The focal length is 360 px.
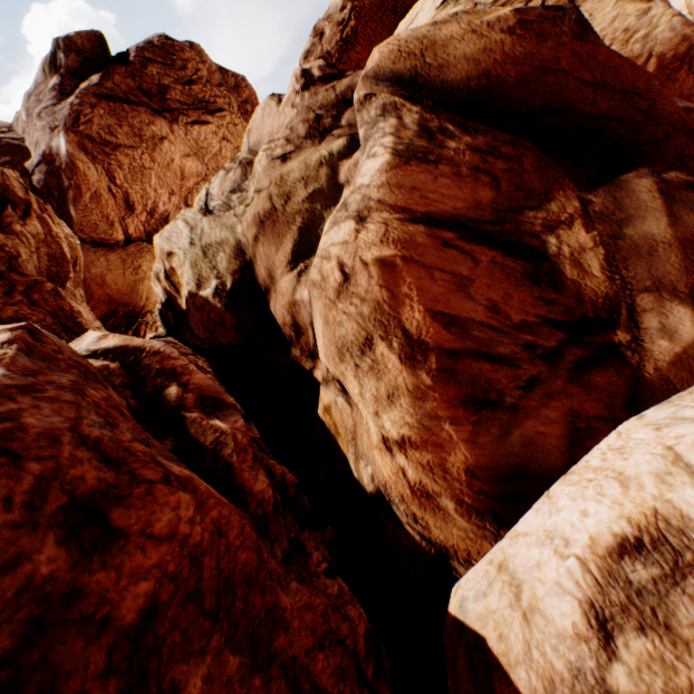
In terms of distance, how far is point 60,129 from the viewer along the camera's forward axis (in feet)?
72.8

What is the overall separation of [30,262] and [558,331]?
11.7 m

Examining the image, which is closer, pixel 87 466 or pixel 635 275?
pixel 87 466

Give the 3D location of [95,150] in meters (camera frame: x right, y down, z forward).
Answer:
(-15.98, -12.55, 22.75)

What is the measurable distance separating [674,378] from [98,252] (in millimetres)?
28943

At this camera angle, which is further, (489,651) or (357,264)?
(357,264)

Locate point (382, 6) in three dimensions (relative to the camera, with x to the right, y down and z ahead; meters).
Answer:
(4.58, -43.91, 45.64)

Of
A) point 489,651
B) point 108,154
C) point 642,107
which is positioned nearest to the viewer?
point 489,651

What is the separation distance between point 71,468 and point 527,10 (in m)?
9.68

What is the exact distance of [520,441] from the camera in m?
4.79

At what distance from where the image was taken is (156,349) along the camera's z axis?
560cm

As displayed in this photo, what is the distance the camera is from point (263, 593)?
11.6ft

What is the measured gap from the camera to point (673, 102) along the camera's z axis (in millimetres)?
6739

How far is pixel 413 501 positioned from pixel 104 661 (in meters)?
3.77

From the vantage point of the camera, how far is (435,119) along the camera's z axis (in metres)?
6.54

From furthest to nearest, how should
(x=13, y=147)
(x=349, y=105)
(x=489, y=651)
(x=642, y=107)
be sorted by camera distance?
(x=13, y=147), (x=349, y=105), (x=642, y=107), (x=489, y=651)

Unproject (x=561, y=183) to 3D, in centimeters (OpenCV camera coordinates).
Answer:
(382, -290, 628)

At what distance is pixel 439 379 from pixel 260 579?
9.81 ft

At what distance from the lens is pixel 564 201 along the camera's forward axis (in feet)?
20.3

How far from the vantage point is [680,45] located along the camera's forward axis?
906 inches

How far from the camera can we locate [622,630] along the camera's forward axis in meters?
2.44

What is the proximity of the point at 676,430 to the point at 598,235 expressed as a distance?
13.4 feet

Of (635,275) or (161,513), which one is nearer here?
(161,513)
